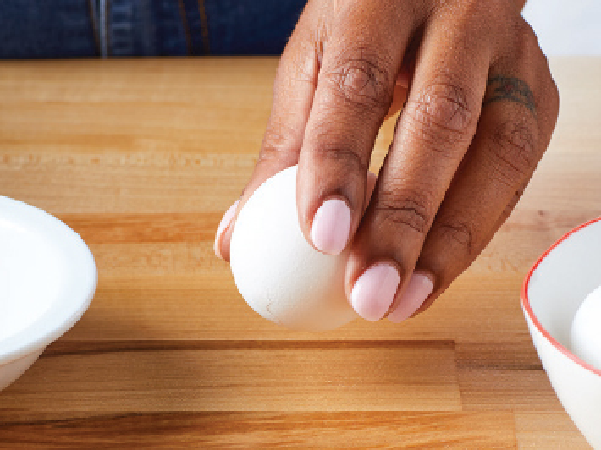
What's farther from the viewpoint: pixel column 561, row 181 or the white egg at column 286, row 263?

pixel column 561, row 181

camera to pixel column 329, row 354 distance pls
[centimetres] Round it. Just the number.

46

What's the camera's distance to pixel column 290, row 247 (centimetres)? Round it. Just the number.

42

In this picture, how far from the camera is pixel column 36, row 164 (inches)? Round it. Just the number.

23

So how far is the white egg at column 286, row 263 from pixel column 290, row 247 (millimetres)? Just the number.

4

